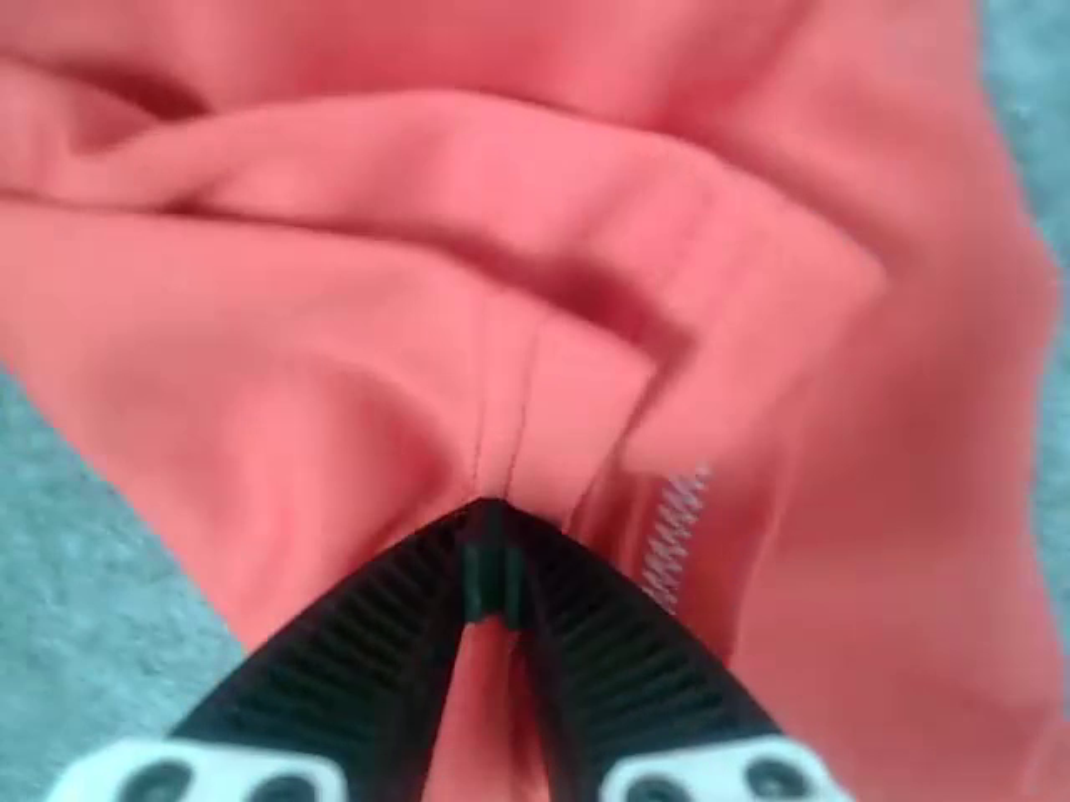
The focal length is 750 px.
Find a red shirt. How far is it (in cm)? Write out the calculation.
Location: (418, 253)
Endpoints: (32, 401), (1035, 401)
Size in the image = 1035 − 32 = 1003 px
Physical size ≈ 14.8 cm
Distance from the camera = focal length × physical size ÷ size in the image = 750 × 14.8 ÷ 1003 = 11.1 cm
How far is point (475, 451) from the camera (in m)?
0.119
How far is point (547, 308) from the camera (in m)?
0.107
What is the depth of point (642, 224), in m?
0.104
